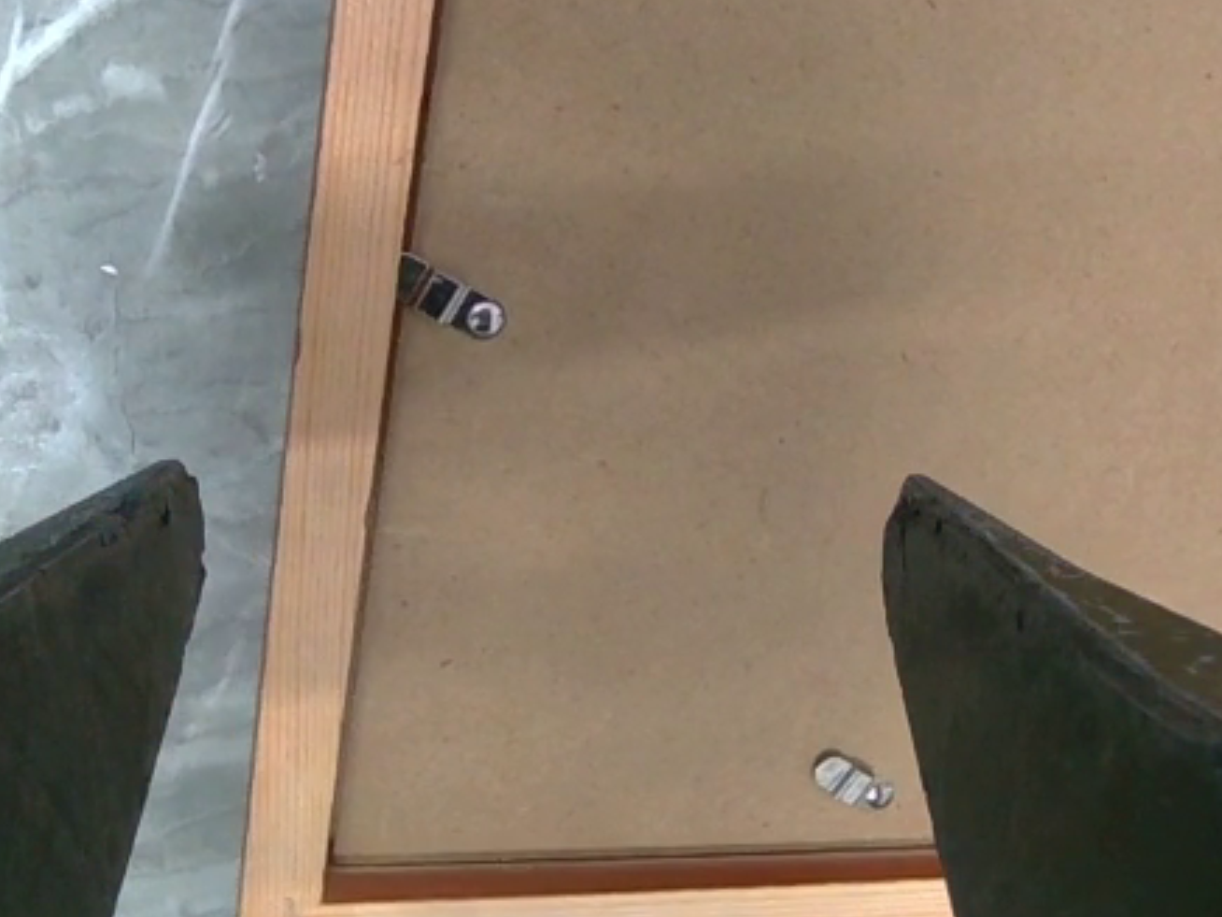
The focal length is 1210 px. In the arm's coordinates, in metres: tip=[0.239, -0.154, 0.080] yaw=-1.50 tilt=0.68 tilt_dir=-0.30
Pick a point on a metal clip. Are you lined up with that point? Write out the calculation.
Metal clip: at (433, 293)
Where the gripper would land, going straight down: (445, 349)
Gap right in the image ≈ -0.003 m
Gap up in the image ≈ 0.011 m
Image right, in the arm's axes = (cos(yaw), sin(yaw)) = (cos(-1.50), sin(-1.50)) = (0.071, -0.997)
Image up, in the arm's axes = (-sin(yaw), cos(yaw)) = (0.997, 0.071)
Move = gap right × image right + gap up × image up = -0.003 × (0.071, -0.997) + 0.011 × (0.997, 0.071) = (0.011, 0.004) m
Goal = tip + move = (0.239, -0.154) + (0.011, 0.004) = (0.250, -0.150) m
Distance to move = √(0.011² + 0.004²) = 0.012 m
Lined up (within 0.02 m)? 0.012 < 0.02, so yes
